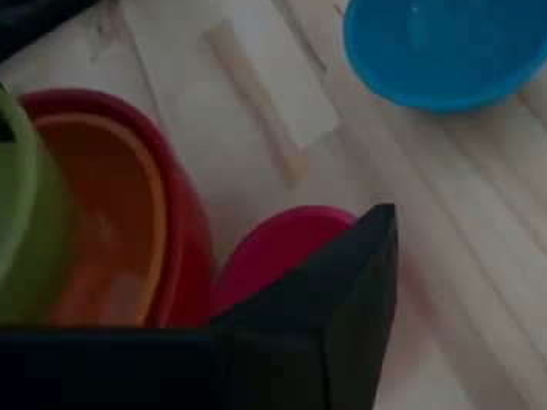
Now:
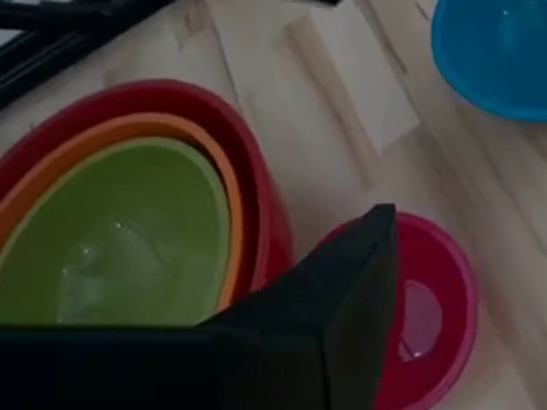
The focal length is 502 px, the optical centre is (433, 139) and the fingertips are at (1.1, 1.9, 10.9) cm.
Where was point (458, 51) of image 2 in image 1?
[370, 46]
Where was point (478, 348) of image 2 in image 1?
[399, 331]
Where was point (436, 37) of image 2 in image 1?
[348, 34]
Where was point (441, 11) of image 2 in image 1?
[352, 9]
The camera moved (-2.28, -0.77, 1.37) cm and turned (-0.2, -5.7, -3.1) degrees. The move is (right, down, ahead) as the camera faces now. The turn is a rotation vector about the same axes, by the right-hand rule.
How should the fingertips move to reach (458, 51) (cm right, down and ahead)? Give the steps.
In image 1: (370, 46)
Lens distortion: small
Without the rotation = (370, 46) rotated by (0.2, 5.7, 3.1) degrees = (425, 43)
Disparity in x = 425 − 458 = -33 px
Pixels from centre = 425 − 433 = -8 px
Depth = (focal length × move right − pixels from centre × move ahead) ÷ disparity = (502 × (-2.28) − (-8) × 1.37) ÷ (-33) = (-1144.56 − (-10.96)) ÷ (-33) = -1133.6 ÷ (-33) = 34.4 cm
Right of the camera = (x − centre x) × depth ÷ focal length = (458 − 433) × 34.4 ÷ 502 = 1.7 cm
Down from the camera = (y − centre y) × depth ÷ focal length = (51 − 139) × 34.4 ÷ 502 = -6.0 cm
Offset = (right, down, depth) − fingertips = (1.7, -6.0, 34.4) − (1.1, 1.9, 10.9) = (0.6, -7.9, 23.5) cm
Is that point where the fingertips would close? no
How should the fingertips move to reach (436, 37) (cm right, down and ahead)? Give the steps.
In image 1: (348, 34)
Lens distortion: small
Without the rotation = (348, 34) rotated by (0.2, 5.7, 3.1) degrees = (404, 30)
Disparity in x = 404 − 436 = -32 px
Pixels from centre = 404 − 433 = -29 px
Depth = (focal length × move right − pixels from centre × move ahead) ÷ disparity = (502 × (-2.28) − (-29) × 1.37) ÷ (-32) = (-1144.56 − (-39.73)) ÷ (-32) = -1104.83 ÷ (-32) = 34.5 cm
Right of the camera = (x − centre x) × depth ÷ focal length = (436 − 433) × 34.5 ÷ 502 = 0.2 cm
Down from the camera = (y − centre y) × depth ÷ focal length = (37 − 139) × 34.5 ÷ 502 = -7.0 cm
Offset = (right, down, depth) − fingertips = (0.2, -7.0, 34.5) − (1.1, 1.9, 10.9) = (-0.9, -8.9, 23.6) cm
Is that point where the fingertips would close? no
